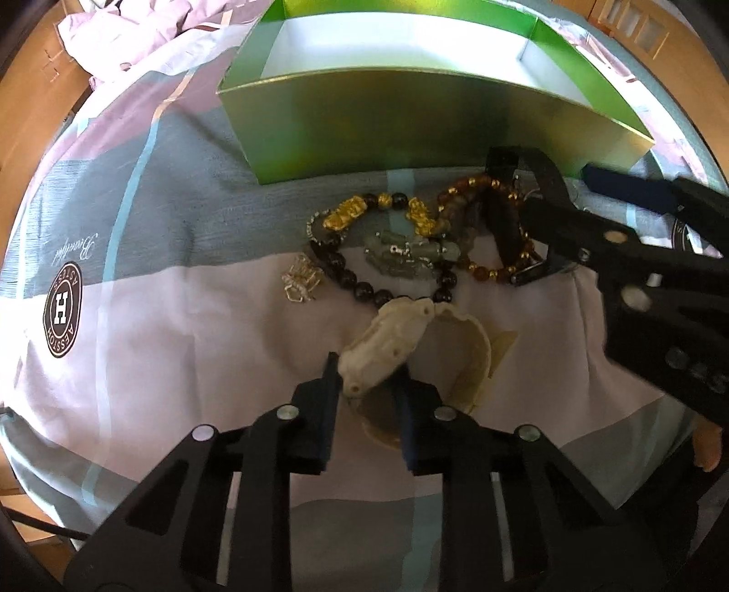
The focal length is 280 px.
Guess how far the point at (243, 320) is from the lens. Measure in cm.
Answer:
About 13.1 cm.
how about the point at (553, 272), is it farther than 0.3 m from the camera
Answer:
No
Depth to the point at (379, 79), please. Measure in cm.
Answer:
9.1 cm or so.
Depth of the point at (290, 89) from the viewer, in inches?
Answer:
Close to 3.6 in.
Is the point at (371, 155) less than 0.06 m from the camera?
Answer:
No
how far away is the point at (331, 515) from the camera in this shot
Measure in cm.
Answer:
Its depth is about 10.4 cm.
